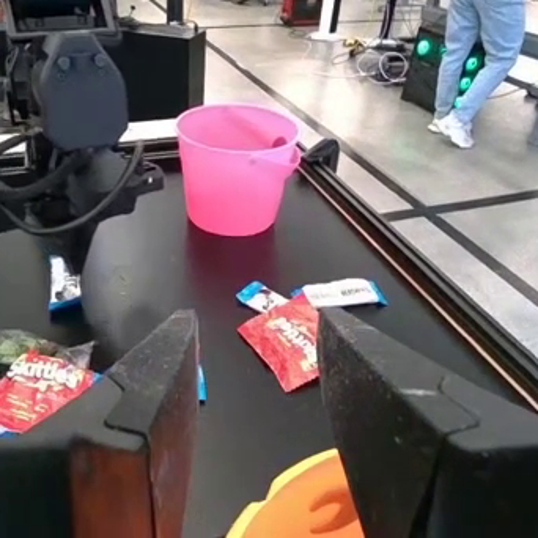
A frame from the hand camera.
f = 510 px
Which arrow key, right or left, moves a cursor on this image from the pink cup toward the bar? Left.
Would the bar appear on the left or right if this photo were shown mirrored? Right.
